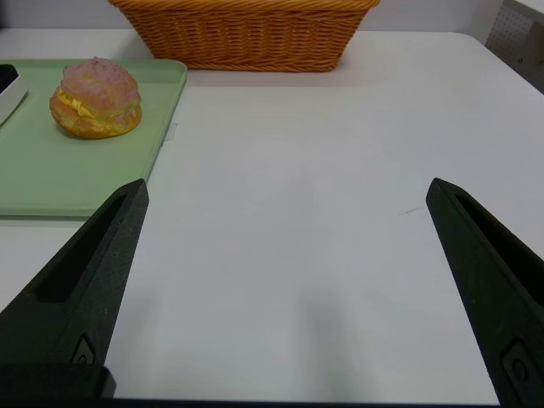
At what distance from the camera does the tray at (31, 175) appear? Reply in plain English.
Close to 29.0 centimetres.
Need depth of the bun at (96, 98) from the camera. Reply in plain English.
Depth: 30.8 centimetres.
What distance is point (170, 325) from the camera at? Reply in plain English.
Around 20.0 centimetres.
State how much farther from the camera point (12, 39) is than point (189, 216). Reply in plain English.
Something like 26.0 centimetres.
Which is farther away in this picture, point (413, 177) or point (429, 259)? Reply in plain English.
My answer is point (413, 177).
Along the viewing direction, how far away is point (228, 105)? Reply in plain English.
38.9 centimetres, roughly.
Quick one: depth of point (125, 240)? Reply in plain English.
I'd estimate 9.7 centimetres.
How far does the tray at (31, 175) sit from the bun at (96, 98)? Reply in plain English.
My estimate is 8.4 centimetres.
